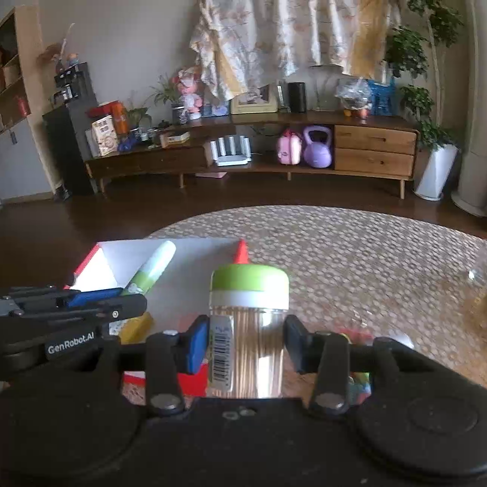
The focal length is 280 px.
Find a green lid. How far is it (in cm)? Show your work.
Pixel: (234, 276)
Edge pixels: (249, 290), (250, 264)
Apparent size = √((250 − 249)² + (290 − 264)²) = 26 px
Physical size ≈ 1.2 cm
Distance from the camera = focal length × physical size / apparent size = 280 × 1.2 / 26 = 12.9 cm
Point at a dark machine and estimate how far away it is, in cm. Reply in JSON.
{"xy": [67, 122], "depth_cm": 179.2}
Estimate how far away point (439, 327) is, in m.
0.36
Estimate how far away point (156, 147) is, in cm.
182.8
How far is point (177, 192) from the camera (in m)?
1.98
